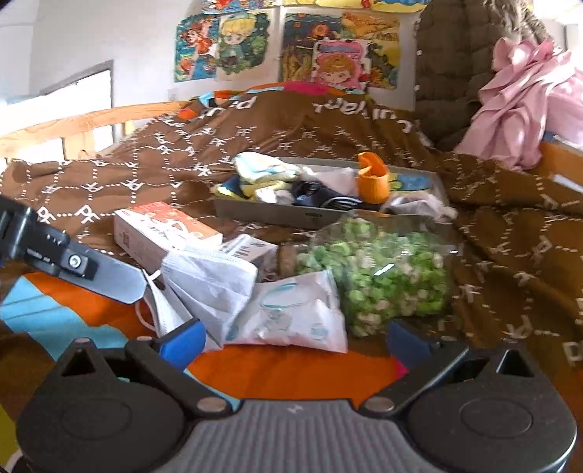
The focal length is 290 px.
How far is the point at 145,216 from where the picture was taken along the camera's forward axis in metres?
0.323

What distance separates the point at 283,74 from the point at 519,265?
125.4 cm

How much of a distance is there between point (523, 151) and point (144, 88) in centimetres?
171.2

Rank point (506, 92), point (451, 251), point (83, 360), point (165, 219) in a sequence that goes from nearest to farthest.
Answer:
point (83, 360), point (451, 251), point (165, 219), point (506, 92)

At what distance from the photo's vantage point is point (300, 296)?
22.6cm

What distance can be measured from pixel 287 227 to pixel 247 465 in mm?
374

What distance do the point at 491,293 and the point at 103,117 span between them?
99.2 centimetres

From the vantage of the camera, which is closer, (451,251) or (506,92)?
(451,251)

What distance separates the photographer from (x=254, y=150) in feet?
2.229

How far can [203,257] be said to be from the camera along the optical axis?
24.8 centimetres

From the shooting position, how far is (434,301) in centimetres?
23.8

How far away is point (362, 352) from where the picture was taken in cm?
20.8

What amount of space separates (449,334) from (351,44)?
1.276 meters

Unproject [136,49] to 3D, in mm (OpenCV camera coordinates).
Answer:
(-895, -1096, 1216)

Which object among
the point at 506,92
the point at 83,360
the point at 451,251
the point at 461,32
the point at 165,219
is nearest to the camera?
the point at 83,360

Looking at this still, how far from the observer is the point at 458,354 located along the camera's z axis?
0.069 metres

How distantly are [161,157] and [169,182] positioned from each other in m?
0.124

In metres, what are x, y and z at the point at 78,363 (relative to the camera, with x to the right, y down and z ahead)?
(-0.065, 0.037, 0.063)

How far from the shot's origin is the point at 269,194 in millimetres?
412

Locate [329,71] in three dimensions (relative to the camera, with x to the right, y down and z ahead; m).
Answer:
(0.167, -0.747, 1.129)

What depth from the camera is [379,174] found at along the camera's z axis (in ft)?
1.269

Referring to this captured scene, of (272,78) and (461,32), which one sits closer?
(461,32)
